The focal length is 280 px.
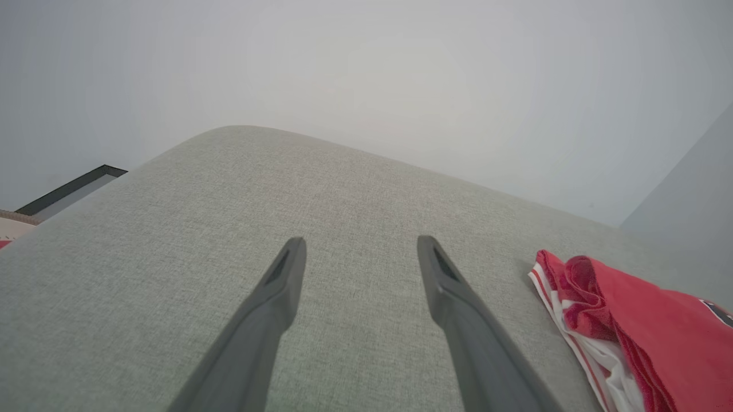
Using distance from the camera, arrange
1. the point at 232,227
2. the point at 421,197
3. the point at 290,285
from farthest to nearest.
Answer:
the point at 421,197, the point at 232,227, the point at 290,285

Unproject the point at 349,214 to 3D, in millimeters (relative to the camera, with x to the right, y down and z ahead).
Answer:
(-17, 16, 281)

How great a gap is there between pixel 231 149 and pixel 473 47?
45.2 centimetres

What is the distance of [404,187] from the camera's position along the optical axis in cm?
34.8

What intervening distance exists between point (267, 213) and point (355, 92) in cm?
40.7

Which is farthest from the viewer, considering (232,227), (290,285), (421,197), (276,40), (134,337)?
(276,40)

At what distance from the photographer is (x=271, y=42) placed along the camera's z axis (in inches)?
21.91

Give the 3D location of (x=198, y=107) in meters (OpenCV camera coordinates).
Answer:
(-0.401, -0.216, 0.661)

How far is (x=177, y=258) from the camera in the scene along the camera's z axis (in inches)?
8.03

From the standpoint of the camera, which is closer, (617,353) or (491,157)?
(617,353)

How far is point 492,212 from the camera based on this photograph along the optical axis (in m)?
0.342

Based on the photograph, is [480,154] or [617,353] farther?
[480,154]

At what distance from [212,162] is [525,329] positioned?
13.91 inches

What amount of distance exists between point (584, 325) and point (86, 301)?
0.336 meters

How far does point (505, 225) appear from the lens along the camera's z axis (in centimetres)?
32.3

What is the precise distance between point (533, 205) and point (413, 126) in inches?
11.92

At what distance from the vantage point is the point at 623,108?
523mm

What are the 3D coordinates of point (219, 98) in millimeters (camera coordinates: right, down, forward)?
(-341, -231, 640)

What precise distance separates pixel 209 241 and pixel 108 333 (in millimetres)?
84

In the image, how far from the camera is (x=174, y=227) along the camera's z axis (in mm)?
228

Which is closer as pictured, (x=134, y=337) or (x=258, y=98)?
(x=134, y=337)

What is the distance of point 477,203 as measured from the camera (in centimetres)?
35.5

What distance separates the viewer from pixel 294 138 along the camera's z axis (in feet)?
1.398
